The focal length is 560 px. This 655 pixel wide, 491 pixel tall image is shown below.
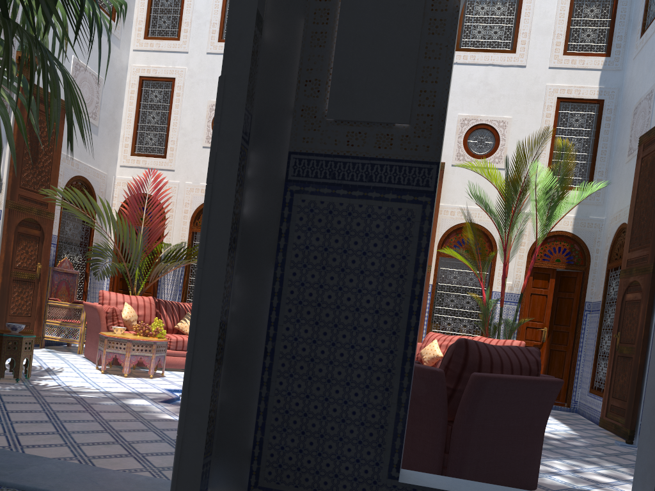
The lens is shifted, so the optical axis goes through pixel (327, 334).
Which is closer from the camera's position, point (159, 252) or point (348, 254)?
point (348, 254)

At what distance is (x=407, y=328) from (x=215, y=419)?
68 cm

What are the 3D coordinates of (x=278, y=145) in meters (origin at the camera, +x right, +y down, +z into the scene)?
(-0.16, -0.60, 1.78)

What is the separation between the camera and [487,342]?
4.86 m

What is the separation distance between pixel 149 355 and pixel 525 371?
3.22 metres

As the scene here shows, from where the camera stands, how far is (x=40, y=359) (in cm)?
491

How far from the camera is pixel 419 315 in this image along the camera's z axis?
5.55 ft

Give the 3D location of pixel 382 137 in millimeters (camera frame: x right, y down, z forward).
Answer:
(169, -598, 1706)

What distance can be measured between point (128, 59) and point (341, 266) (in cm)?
649

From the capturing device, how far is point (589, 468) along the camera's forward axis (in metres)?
3.30

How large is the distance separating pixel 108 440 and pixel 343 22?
2.00m

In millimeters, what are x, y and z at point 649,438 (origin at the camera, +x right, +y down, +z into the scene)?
(870, 283, 1513)

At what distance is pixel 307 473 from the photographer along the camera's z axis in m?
1.76

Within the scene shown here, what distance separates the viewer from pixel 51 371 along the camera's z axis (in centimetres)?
437

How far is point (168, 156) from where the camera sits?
22.2 ft

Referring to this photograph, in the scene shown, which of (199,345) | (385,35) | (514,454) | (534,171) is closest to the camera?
(199,345)

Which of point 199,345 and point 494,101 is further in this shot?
point 494,101

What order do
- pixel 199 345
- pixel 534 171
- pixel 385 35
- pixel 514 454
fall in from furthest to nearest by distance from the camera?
pixel 534 171, pixel 514 454, pixel 385 35, pixel 199 345

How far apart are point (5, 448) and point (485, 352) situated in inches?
79.9

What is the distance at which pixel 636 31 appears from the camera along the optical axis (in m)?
5.66

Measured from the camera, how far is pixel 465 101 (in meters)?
6.15

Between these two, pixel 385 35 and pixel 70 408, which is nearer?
pixel 385 35

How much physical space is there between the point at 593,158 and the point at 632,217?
156 cm
